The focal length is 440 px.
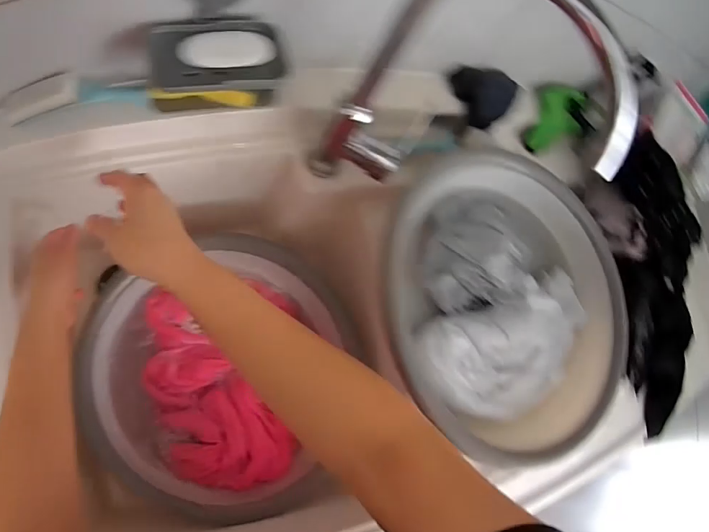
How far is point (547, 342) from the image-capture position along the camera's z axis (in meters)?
0.523

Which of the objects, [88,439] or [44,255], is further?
[88,439]

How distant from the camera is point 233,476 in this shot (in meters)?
0.523

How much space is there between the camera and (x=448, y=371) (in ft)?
1.544

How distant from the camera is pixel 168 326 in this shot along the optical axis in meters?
0.562

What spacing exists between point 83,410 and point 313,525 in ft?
1.046

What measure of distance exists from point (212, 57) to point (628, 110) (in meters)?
0.355

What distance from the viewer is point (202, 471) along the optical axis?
0.514m

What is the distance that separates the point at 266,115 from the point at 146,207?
229mm

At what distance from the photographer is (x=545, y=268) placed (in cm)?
57.9

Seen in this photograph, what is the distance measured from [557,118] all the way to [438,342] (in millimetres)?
471

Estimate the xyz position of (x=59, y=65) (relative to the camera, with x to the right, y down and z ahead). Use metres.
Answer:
(-0.294, -0.225, 0.357)

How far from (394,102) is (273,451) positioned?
1.545 feet

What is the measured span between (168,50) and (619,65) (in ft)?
1.238

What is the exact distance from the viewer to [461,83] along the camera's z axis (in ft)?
2.025

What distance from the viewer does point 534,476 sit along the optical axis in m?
0.530

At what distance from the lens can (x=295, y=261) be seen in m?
0.711

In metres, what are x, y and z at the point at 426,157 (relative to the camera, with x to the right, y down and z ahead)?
(0.091, -0.131, 0.525)

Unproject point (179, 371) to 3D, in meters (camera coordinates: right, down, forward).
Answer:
(-0.230, 0.140, 0.543)
